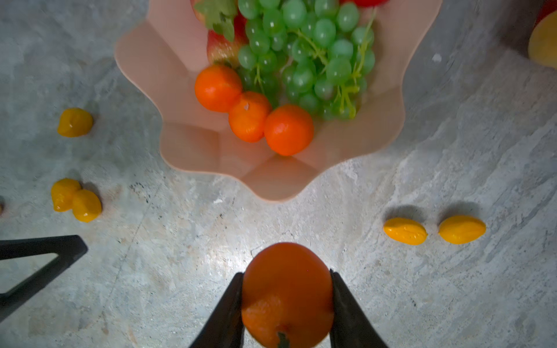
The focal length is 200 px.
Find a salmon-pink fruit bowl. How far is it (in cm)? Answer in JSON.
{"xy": [161, 52], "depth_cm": 18.5}
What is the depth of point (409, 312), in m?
0.209
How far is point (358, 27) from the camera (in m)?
0.154
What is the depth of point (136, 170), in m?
0.247
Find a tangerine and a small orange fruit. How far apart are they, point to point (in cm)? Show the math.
Tangerine: pixel (287, 286), depth ~ 7.6 cm
Small orange fruit: pixel (217, 87), depth ~ 17.0 cm
Difference in the image plane ~ 12.6 cm
Depth difference = 17.0 - 7.6 = 9.4 cm
Total distance = sqrt(difference in the image plane**2 + depth difference**2) = sqrt(12.6**2 + 9.4**2) = 15.7 cm
